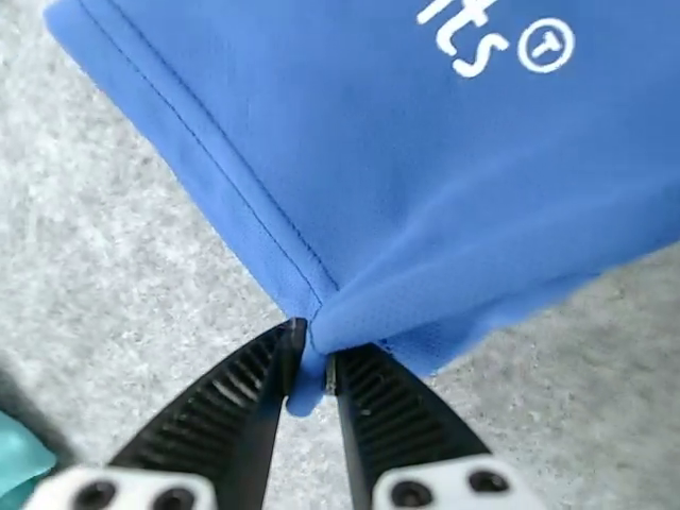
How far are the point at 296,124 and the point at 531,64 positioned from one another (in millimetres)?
62

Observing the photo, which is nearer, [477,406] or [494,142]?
[494,142]

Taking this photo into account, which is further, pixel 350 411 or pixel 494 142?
pixel 494 142

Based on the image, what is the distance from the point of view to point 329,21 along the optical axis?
126 millimetres

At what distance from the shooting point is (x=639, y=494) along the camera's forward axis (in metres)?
0.16

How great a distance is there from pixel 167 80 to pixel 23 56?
0.05m

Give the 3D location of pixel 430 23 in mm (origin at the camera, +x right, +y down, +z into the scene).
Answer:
(26, -58, 124)

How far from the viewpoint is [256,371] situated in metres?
0.10

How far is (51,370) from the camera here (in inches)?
6.78

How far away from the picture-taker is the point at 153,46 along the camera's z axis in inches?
5.28

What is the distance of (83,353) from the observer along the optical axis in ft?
0.55

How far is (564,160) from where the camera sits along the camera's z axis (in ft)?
0.41

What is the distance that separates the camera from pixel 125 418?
173 mm

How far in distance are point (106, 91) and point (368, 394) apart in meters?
0.11

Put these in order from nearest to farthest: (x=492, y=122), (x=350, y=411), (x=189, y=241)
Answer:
(x=350, y=411) < (x=492, y=122) < (x=189, y=241)

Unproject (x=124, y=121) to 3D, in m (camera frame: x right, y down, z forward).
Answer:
(-0.061, -0.039, 0.146)

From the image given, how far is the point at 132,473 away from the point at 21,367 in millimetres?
126

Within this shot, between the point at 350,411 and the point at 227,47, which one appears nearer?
the point at 350,411

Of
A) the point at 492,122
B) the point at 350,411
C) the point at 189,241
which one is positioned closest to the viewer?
the point at 350,411

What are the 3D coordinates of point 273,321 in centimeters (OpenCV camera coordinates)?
(-1.8, 2.3, 15.7)

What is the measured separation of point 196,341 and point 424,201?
0.09 metres

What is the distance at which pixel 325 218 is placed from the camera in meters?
0.14

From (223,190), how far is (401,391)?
0.08 metres
